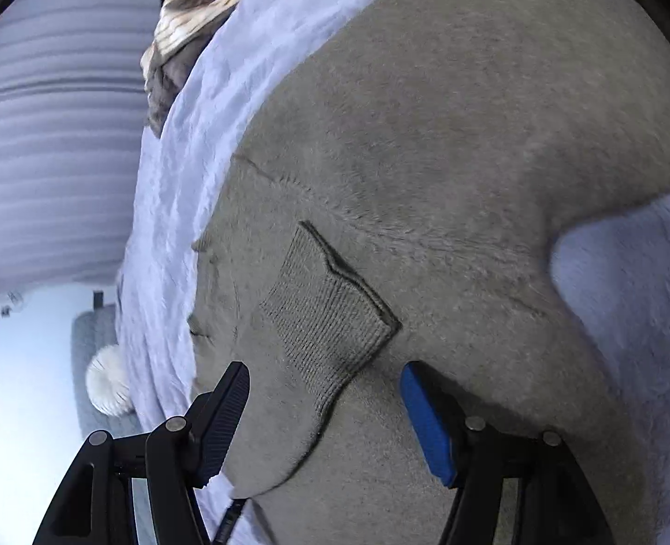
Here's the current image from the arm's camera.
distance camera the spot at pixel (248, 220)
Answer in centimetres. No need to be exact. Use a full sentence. The distance between the lens and the spot at pixel (248, 220) is 21 centimetres.
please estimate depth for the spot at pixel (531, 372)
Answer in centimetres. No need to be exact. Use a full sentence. Measured from the camera, the spot at pixel (531, 372) is 8 centimetres away.
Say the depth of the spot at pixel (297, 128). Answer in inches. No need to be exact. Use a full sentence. In camera coordinates, the spot at pixel (297, 128) has a depth of 6 inches.
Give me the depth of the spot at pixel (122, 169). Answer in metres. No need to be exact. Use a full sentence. From where the picture was taken, the spot at pixel (122, 169) is about 1.27 metres away.
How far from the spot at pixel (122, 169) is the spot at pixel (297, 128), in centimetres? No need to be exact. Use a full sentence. The 3D distance between the spot at pixel (297, 128) and the spot at pixel (122, 169) comes to 173 centimetres.
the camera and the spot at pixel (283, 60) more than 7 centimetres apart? Yes.
